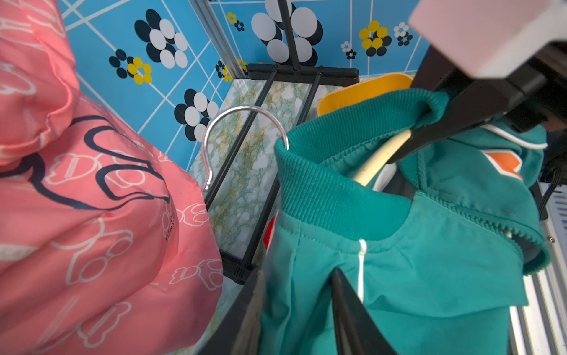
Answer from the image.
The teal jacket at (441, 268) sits 0.11 metres from the gripper's fingertips.
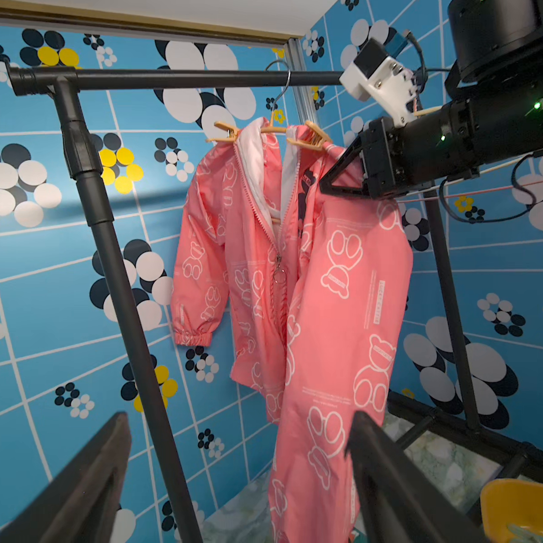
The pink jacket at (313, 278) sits 0.25 metres from the gripper's fingertips.
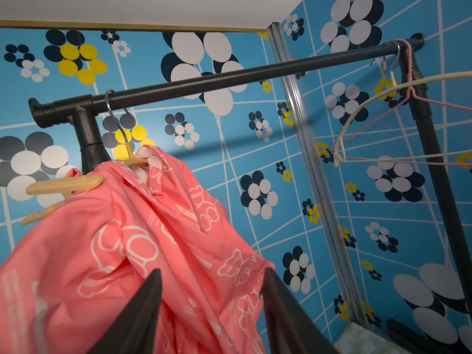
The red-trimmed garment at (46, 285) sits 0.10 metres from the gripper's fingertips.
